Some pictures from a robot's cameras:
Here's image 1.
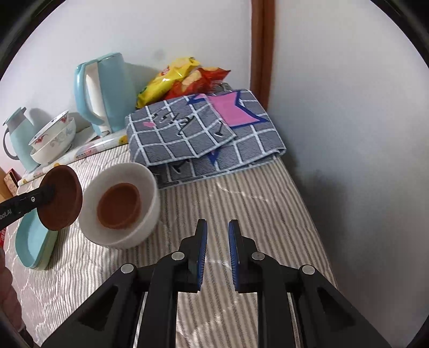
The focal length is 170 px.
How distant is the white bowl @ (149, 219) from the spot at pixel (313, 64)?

40.4cm

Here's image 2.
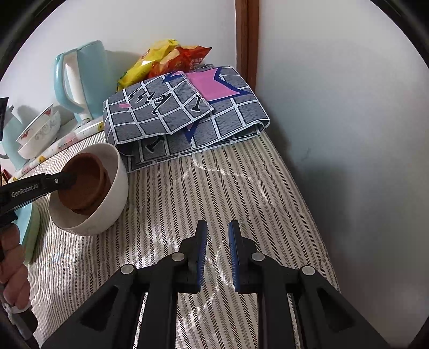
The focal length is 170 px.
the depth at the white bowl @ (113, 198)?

14.0cm

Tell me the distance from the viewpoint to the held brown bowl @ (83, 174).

16.6cm

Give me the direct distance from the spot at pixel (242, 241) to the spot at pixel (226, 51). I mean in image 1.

52.4cm

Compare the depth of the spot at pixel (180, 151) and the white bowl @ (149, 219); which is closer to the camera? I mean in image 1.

The white bowl @ (149, 219)

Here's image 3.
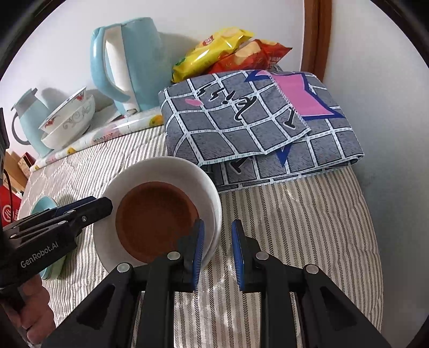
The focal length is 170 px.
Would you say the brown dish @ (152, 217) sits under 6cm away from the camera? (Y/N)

N

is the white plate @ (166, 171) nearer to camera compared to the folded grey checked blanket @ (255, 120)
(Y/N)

Y

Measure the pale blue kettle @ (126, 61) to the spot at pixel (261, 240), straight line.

34.1cm

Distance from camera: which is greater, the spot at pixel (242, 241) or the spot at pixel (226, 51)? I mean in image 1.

The spot at pixel (226, 51)

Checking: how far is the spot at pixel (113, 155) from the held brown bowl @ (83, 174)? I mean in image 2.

5.5cm

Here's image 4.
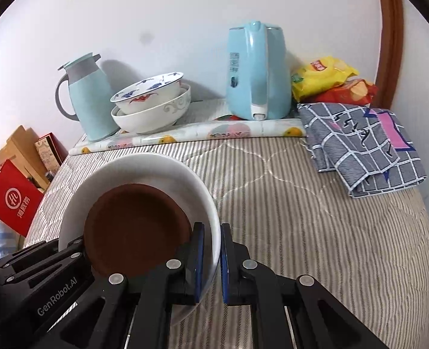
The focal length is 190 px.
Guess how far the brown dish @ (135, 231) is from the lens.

12.1cm

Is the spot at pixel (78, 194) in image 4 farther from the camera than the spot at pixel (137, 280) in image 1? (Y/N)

Y

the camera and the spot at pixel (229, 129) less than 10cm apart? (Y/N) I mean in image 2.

N

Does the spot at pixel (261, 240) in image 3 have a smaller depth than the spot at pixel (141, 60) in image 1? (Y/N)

Y

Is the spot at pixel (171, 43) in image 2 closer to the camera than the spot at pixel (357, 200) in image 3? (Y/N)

N

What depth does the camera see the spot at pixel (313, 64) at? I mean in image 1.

23.6cm

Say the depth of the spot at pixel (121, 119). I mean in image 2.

20.9cm

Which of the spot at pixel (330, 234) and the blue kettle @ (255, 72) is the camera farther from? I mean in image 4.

The blue kettle @ (255, 72)

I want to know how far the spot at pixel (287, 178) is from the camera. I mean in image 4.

27.9cm

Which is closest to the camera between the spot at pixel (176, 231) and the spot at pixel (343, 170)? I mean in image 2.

The spot at pixel (176, 231)

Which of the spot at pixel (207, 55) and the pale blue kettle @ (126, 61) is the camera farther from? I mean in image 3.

The spot at pixel (207, 55)

